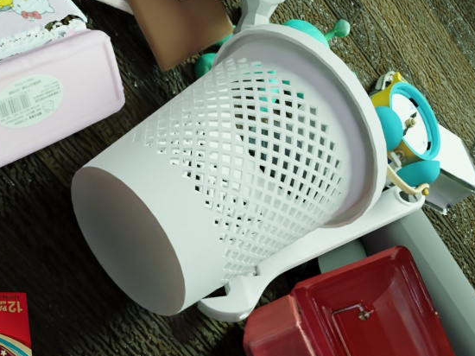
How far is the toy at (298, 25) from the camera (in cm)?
82.0
